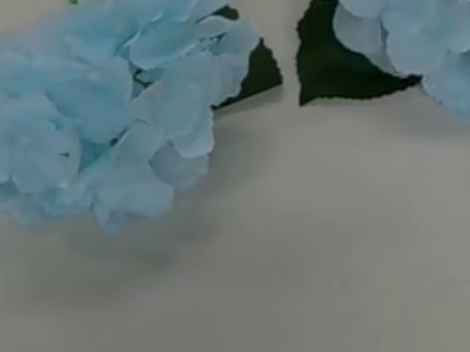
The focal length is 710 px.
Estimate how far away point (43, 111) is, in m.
0.28
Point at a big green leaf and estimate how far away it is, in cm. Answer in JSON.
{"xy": [322, 67], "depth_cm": 38.0}
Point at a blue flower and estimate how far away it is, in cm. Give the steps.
Location: (127, 102)
Edges: (52, 16), (145, 215)
Apparent span = sqrt((145 - 52)**2 + (215 - 16)**2) = 220 px
Actual span ~ 9.7 cm
Distance from the camera = focal length * actual span / apparent span = 710 * 9.7 / 220 = 31.3 cm
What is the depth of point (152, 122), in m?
0.29
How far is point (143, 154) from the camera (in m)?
0.30
